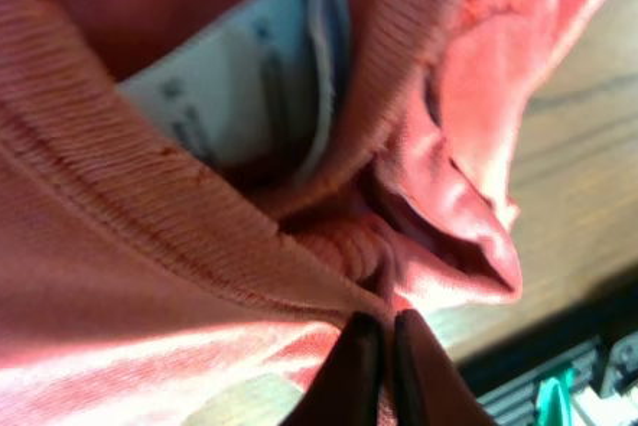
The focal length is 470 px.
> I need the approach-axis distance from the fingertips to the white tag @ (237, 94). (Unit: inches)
About 1.7in
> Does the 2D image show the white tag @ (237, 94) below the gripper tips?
No
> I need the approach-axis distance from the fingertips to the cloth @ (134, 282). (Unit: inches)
About 0.6in
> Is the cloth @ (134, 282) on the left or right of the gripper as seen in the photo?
Left
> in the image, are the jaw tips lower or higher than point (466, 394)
Higher
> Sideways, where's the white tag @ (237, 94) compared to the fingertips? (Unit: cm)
Left: 3.7cm
